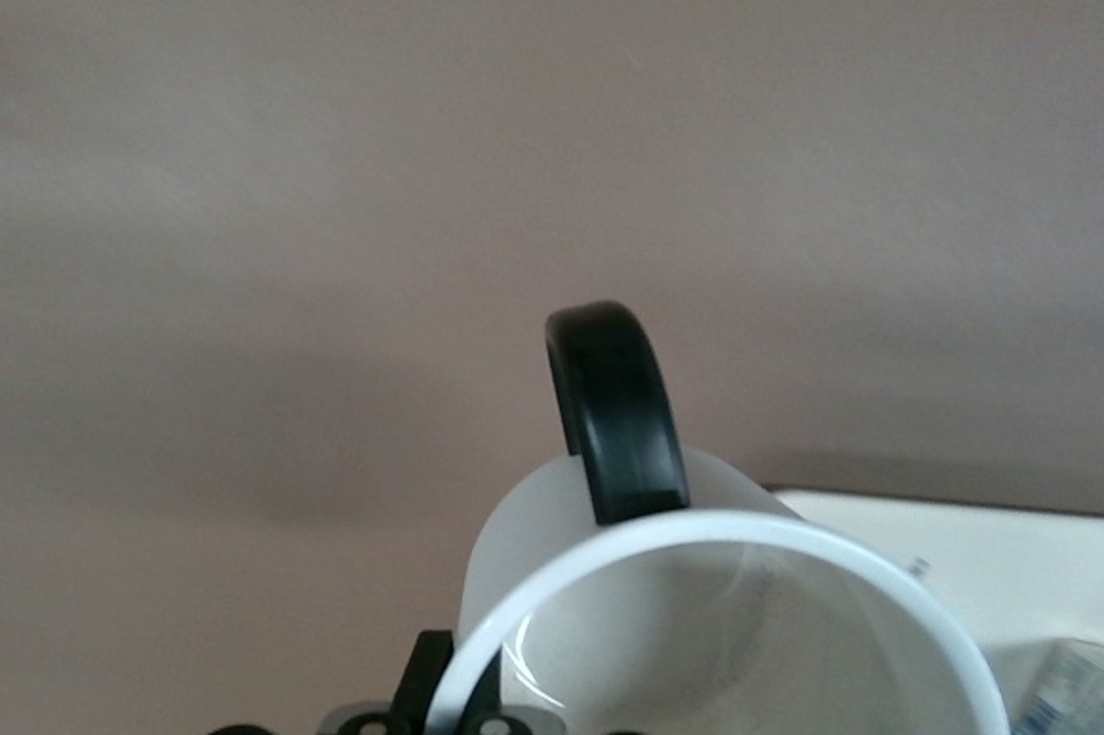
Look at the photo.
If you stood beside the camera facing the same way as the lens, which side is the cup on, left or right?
right

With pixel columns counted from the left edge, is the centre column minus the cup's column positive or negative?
negative

